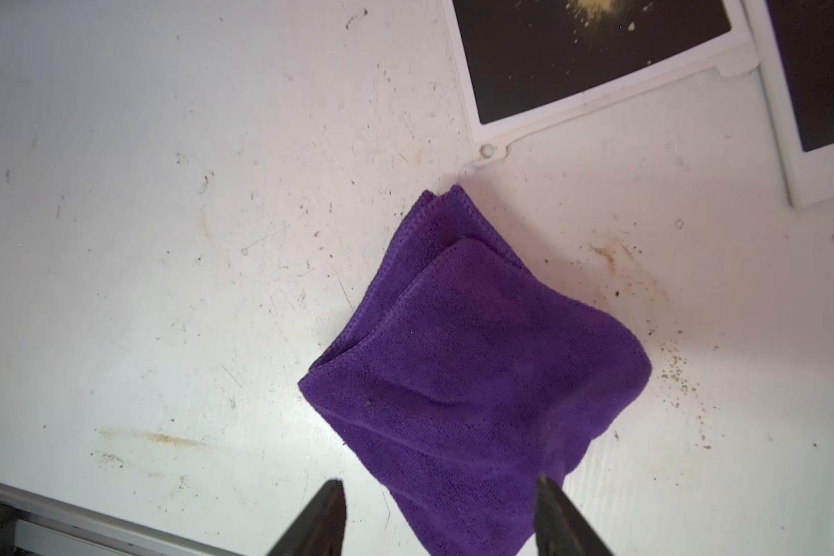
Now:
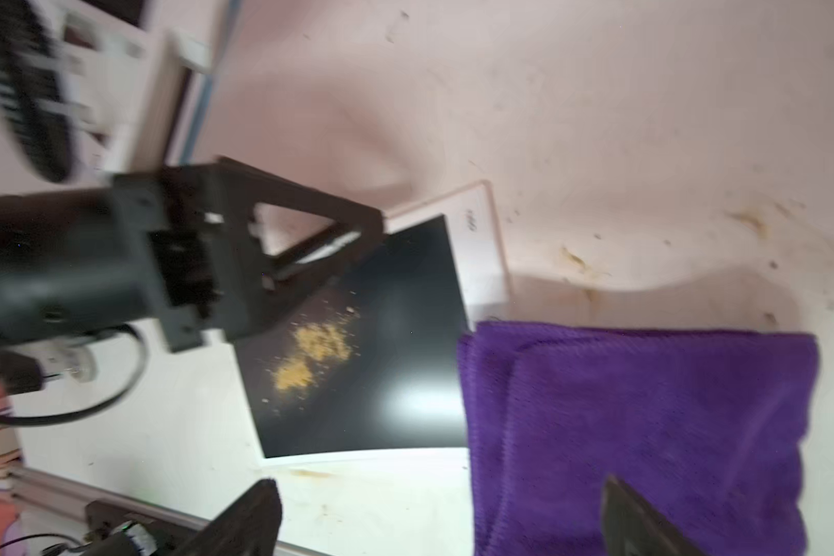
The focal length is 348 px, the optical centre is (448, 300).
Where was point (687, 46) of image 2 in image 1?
[579, 113]
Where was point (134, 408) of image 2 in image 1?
out of view
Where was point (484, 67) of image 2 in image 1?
[425, 80]
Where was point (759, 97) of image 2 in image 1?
[621, 164]
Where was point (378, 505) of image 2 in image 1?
[244, 479]
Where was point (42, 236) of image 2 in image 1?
out of view
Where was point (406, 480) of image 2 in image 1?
[281, 453]
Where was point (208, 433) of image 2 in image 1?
[50, 383]
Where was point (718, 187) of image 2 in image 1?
[587, 225]
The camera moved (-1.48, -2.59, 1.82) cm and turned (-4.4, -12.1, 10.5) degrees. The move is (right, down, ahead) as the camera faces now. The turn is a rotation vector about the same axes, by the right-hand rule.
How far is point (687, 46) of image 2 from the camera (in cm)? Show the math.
In image 1: (579, 113)
Lens distortion: small, but non-square pixels can throw off triangulation
Depth ≈ 16.7 cm
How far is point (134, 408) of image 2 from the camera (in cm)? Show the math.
In image 1: out of view, so can't triangulate
Depth ≈ 35.7 cm
